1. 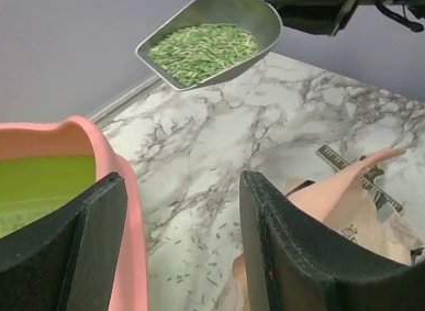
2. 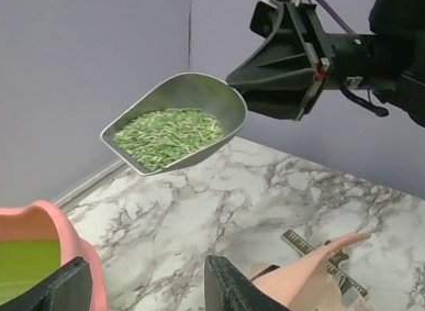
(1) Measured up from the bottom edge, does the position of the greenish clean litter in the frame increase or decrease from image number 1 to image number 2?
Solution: Decrease.
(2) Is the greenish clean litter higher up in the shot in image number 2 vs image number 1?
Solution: No.
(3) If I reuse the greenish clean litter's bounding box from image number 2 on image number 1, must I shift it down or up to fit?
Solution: Up.
